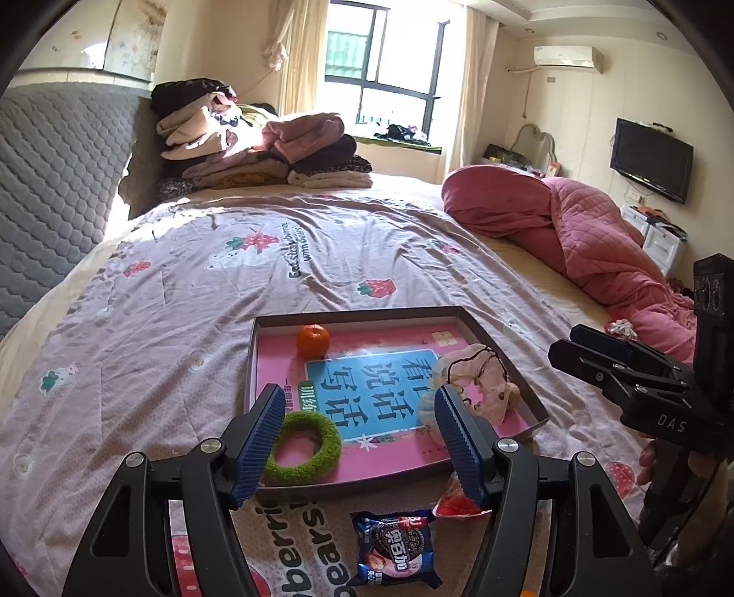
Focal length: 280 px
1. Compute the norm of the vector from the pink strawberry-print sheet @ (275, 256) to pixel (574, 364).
about 514 mm
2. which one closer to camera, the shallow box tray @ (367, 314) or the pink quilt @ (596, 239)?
the shallow box tray
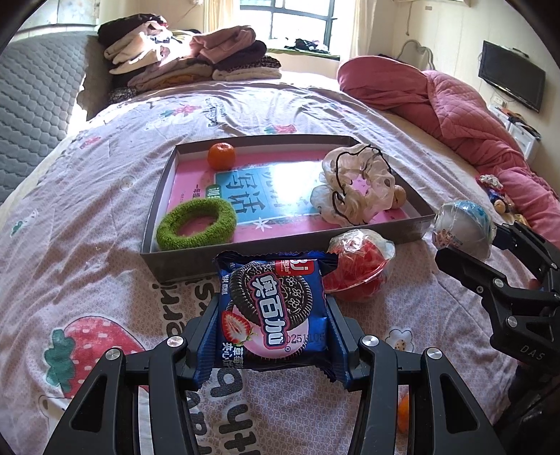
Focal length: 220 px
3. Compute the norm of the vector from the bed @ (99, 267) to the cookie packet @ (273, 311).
about 198 mm
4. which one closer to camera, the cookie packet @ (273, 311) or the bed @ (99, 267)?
the cookie packet
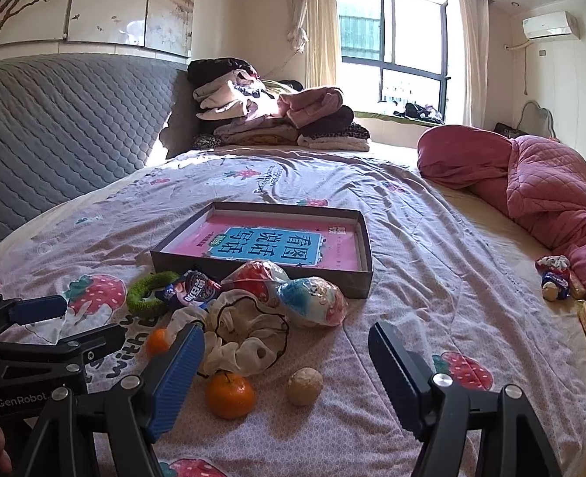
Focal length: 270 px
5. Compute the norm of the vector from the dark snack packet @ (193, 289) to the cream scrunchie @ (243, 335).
about 85 mm
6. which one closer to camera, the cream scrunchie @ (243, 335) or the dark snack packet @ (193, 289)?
the cream scrunchie
